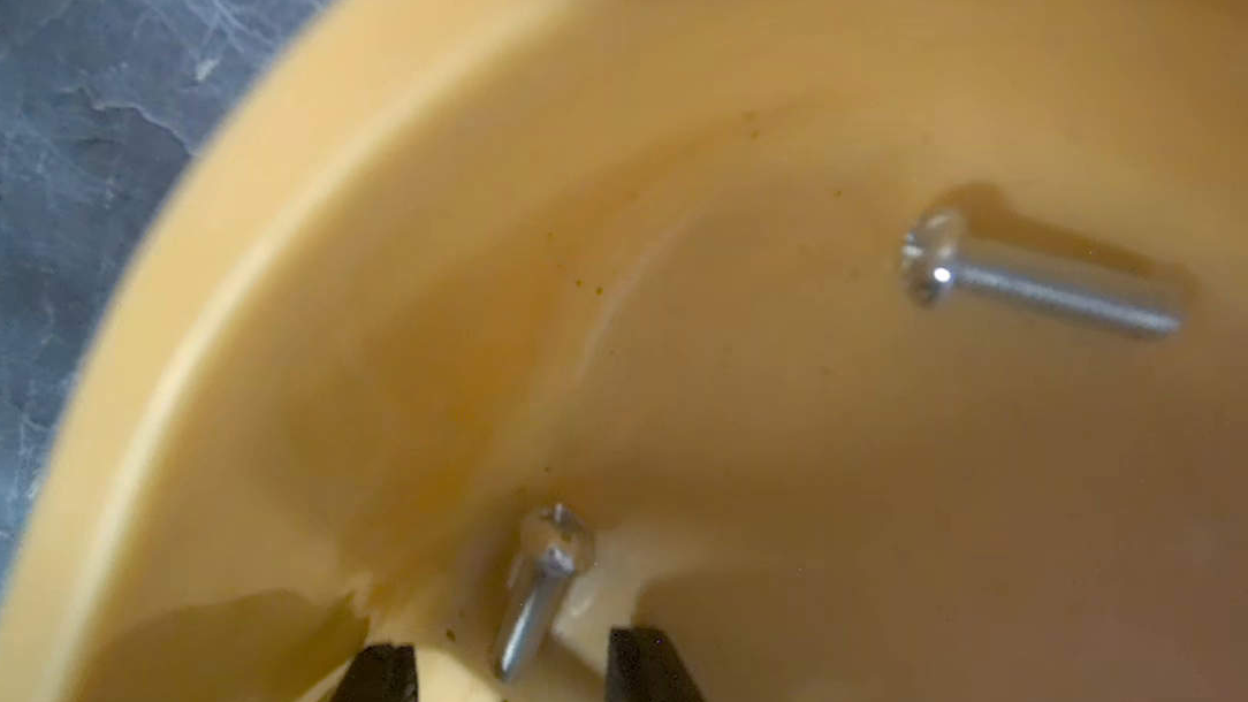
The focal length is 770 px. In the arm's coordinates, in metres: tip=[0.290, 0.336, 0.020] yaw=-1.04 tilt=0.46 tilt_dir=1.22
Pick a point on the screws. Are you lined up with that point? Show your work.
Screws: at (537, 586)
Where the gripper would land: (531, 670)
Error right in the image ≈ 0.001 m
Error up in the image ≈ 0.012 m
Image right, in the arm's axes = (cos(yaw), sin(yaw)) = (cos(-1.04), sin(-1.04)) = (0.506, -0.862)
Image up, in the arm's axes = (-sin(yaw), cos(yaw)) = (0.862, 0.506)
Move = error right * image right + error up * image up = 0.001 * (0.506, -0.862) + 0.012 * (0.862, 0.506) = (0.011, 0.005) m
Goal = tip + move = (0.290, 0.336) + (0.011, 0.005) = (0.301, 0.341) m
Distance to move = sqrt(0.011^2 + 0.005^2) = 0.012 m
Lined up (within 0.02 m)? 0.012 < 0.02, so yes
